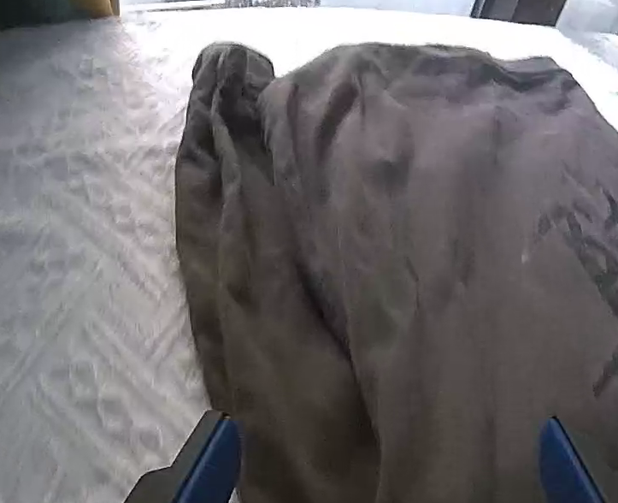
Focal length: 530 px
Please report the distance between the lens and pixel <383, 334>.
around 17.0 centimeters
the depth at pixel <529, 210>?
around 22.4 centimeters
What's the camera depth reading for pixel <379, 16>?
around 38.3 centimeters
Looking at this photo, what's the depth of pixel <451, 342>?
around 16.9 centimeters
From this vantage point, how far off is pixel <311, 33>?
around 34.8 centimeters
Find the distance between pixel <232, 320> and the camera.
around 18.5 centimeters
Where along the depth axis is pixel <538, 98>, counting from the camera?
around 30.0 centimeters
